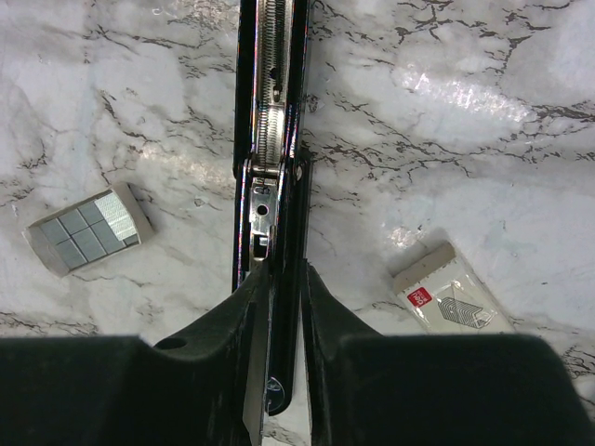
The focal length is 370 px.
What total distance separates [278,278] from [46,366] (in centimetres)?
13.4

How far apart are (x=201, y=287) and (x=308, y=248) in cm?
6.1

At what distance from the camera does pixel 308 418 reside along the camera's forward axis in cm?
21.4

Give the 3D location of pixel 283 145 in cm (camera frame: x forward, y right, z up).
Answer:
(14.1, -0.7, 3.1)

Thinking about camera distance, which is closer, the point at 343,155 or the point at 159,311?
the point at 343,155

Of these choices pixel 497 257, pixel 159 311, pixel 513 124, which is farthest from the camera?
pixel 159 311

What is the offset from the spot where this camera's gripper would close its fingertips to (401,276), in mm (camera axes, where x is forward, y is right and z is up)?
(21, 53, -4)

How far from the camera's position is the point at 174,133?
0.163 metres

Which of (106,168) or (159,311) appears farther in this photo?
(159,311)

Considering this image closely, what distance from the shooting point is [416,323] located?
0.600ft

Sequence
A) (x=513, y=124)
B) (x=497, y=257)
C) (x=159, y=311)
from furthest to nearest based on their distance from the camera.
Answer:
1. (x=159, y=311)
2. (x=497, y=257)
3. (x=513, y=124)

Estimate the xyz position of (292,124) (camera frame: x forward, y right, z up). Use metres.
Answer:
(0.140, -0.003, 0.039)

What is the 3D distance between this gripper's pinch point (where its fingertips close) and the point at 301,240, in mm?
21

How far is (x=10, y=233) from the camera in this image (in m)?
0.193

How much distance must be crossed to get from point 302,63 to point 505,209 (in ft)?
0.346

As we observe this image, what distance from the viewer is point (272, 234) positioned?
15.3 centimetres

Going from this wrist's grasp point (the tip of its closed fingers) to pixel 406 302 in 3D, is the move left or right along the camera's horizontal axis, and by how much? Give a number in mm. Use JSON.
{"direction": "right", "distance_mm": 53}

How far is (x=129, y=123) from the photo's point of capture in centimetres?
16.4

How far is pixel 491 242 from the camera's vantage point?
16.3 centimetres

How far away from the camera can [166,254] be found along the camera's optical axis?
18.6 centimetres

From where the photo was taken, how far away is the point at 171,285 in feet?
0.631

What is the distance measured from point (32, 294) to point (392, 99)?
21.9 cm

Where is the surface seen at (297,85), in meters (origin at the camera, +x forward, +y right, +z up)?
(0.137, -0.001, 0.052)

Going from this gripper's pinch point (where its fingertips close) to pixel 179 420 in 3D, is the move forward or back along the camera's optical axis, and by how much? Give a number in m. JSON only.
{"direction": "back", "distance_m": 0.101}

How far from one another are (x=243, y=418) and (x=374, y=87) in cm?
12.7

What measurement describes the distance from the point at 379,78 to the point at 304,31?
3.5 centimetres

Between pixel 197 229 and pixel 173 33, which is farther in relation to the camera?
pixel 197 229
